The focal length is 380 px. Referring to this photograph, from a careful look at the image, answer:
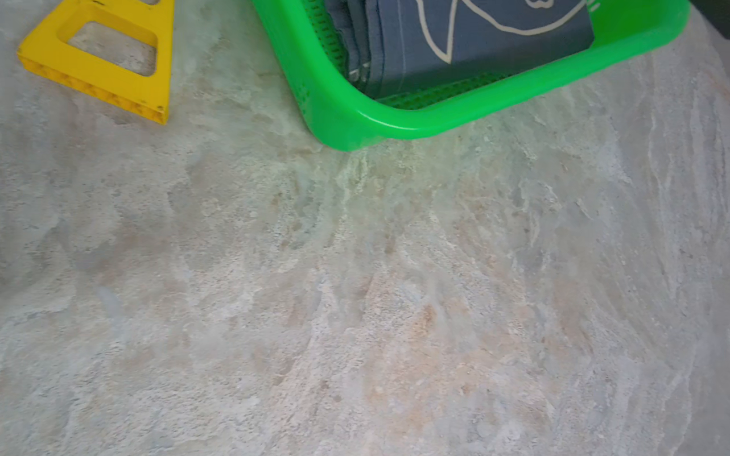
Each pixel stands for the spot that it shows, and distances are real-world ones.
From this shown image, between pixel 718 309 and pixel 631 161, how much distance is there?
17.2cm

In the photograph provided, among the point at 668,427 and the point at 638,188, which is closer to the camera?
the point at 668,427

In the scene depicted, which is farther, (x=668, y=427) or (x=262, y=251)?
(x=668, y=427)

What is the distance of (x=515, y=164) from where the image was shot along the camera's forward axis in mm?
388

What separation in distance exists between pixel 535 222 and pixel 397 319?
0.170 meters

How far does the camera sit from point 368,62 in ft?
0.955

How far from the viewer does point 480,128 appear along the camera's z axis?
379mm

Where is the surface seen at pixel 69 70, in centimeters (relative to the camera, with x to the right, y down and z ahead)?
(-18.8, -9.4, 22.2)

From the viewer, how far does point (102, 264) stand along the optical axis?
0.214 m

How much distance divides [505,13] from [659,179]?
0.265 m

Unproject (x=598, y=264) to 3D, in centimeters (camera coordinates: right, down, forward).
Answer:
(21.7, 3.5, 40.4)

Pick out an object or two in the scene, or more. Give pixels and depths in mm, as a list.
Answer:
- pillowcase (458, 7): 326 mm
- green basket (418, 120): 229 mm

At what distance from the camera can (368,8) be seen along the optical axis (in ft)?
0.929

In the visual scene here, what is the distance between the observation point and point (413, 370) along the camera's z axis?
11.44 inches

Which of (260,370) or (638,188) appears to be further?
(638,188)

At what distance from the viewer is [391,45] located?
0.291 m

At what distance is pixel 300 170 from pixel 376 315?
0.118 meters

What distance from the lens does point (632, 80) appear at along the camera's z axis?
0.497m
